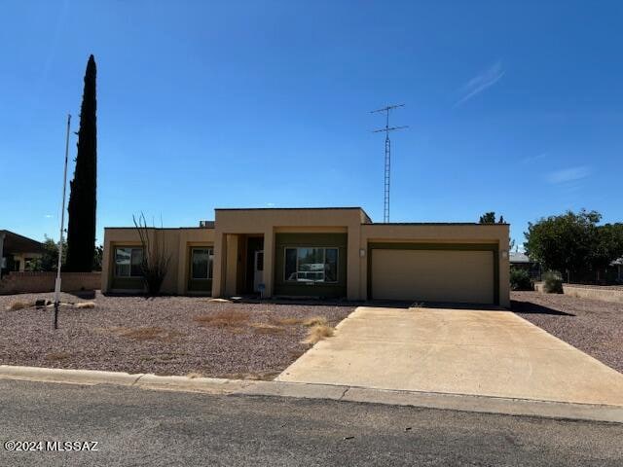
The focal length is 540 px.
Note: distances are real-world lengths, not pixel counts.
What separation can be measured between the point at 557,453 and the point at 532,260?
47499 mm

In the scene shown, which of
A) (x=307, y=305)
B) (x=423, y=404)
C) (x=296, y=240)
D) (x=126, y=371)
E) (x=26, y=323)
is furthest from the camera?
(x=296, y=240)

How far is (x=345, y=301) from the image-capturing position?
69.3 ft

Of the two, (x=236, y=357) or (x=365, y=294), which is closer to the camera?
(x=236, y=357)

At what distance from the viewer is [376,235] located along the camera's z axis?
21.6 metres

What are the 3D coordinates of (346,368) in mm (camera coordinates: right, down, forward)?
(556, 2169, 8625)

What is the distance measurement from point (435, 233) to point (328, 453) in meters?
17.2

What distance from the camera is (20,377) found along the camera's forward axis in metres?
7.89

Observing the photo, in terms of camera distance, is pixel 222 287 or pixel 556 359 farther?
pixel 222 287

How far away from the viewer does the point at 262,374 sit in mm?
8141

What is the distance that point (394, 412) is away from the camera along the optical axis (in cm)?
624

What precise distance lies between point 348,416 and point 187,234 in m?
20.0

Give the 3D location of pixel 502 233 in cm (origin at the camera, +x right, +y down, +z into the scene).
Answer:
(742, -2, 2081)

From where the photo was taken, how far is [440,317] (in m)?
15.9

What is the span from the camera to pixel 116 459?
4531mm

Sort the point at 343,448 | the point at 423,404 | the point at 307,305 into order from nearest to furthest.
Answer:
the point at 343,448 < the point at 423,404 < the point at 307,305

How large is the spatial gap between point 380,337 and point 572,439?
675cm

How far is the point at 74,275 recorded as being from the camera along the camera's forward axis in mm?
27875

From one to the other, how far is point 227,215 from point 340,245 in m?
4.97

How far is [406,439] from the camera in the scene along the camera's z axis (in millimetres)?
5188

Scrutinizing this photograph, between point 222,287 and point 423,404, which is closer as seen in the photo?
point 423,404

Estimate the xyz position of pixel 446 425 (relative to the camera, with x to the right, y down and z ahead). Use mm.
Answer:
(1432, 2042, 5695)

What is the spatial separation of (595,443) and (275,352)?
5806mm
